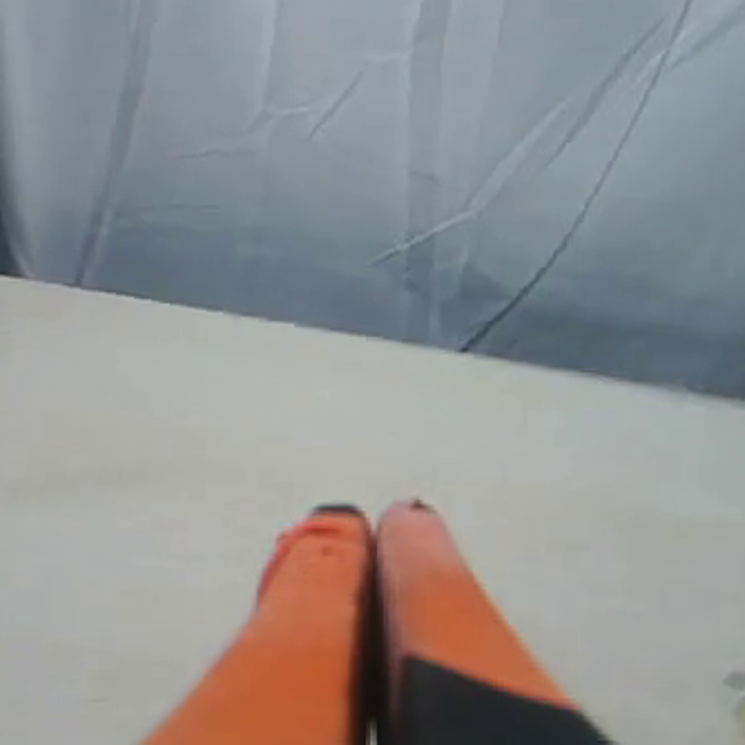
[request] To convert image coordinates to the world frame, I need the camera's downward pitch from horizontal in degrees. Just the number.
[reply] 26
